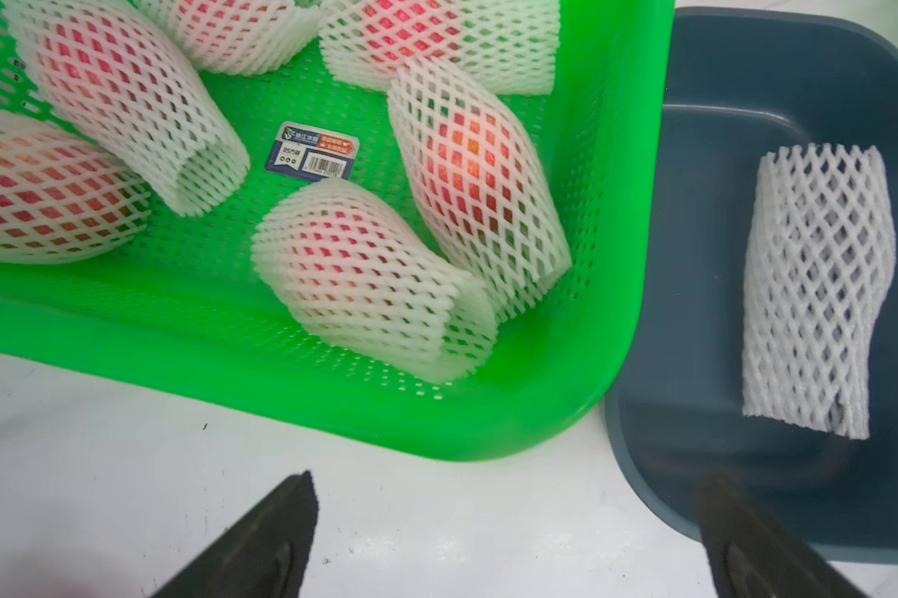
The TCP must translate sideways to align with the blue bin at (717, 74), by 13 cm right.
The forward offset of the blue bin at (717, 74) from the gripper's fingertips along the gripper's axis is 21 cm.
